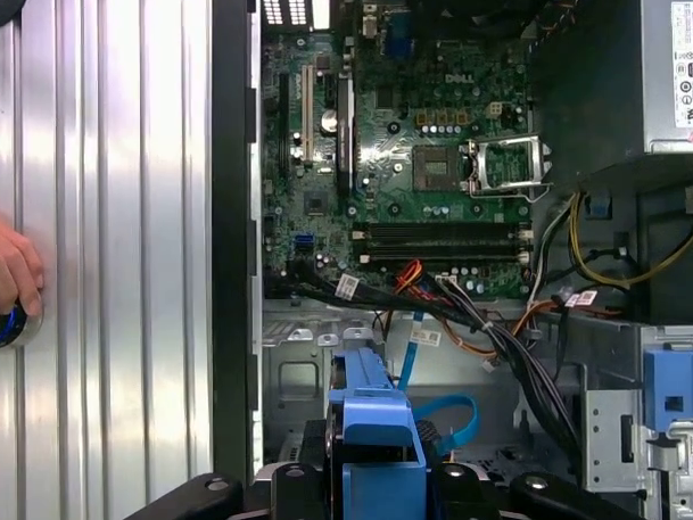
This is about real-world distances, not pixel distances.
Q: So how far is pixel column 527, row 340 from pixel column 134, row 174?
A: about 38.8 centimeters
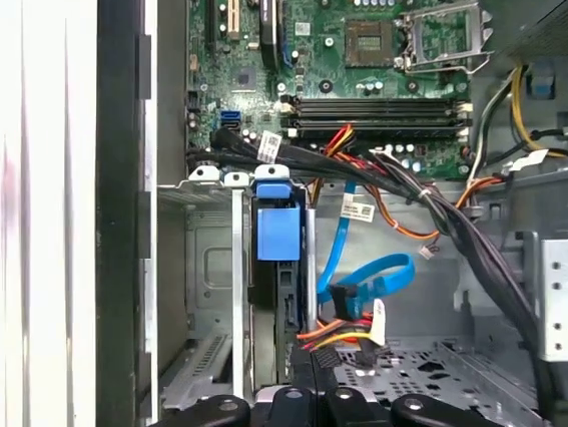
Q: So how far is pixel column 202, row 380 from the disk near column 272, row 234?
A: about 10.5 centimeters
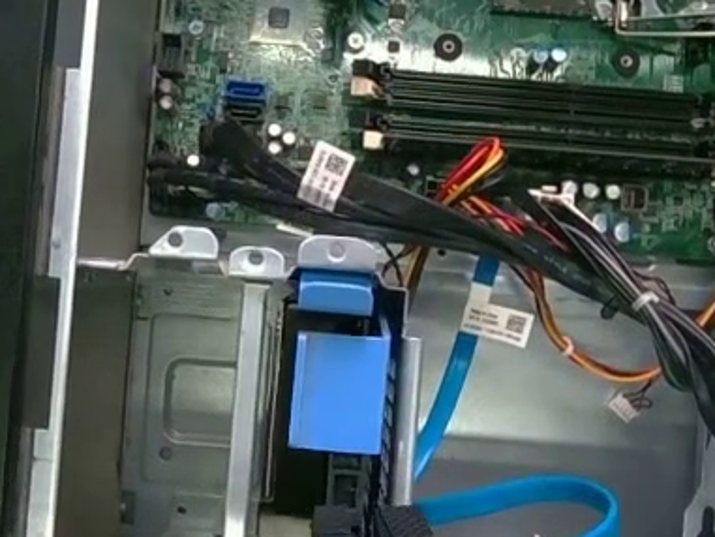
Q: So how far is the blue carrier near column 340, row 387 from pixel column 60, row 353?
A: about 6.1 centimeters
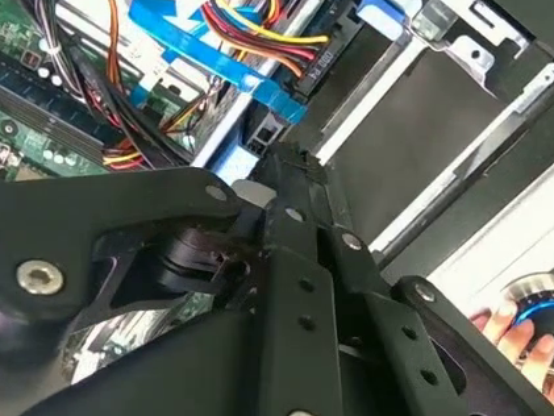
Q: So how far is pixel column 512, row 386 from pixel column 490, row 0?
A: about 12.3 centimeters
